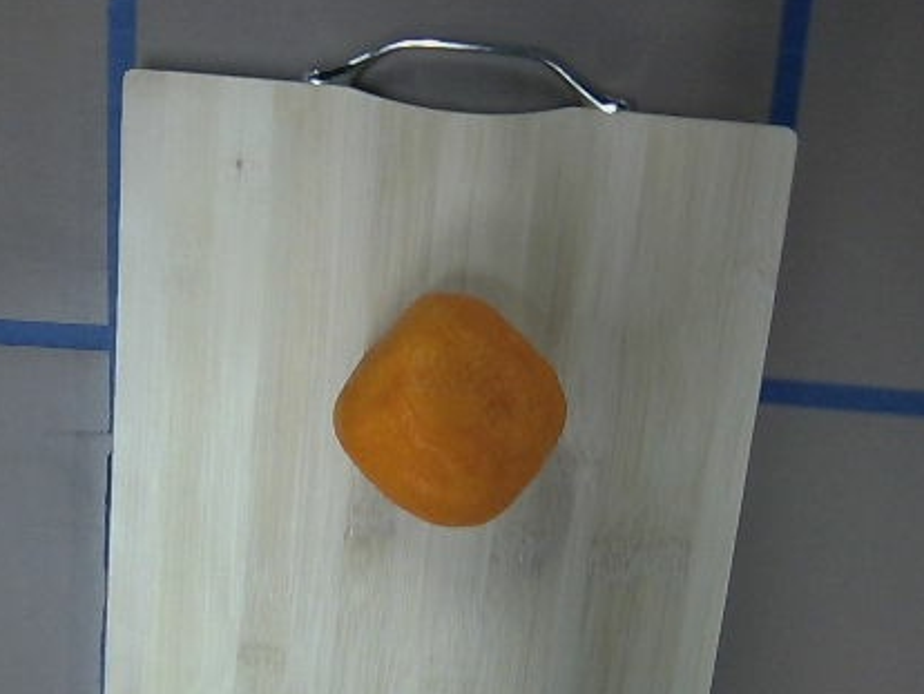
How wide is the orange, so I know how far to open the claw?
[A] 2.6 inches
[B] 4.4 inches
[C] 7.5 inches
A
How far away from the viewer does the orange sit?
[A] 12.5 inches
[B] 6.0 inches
A
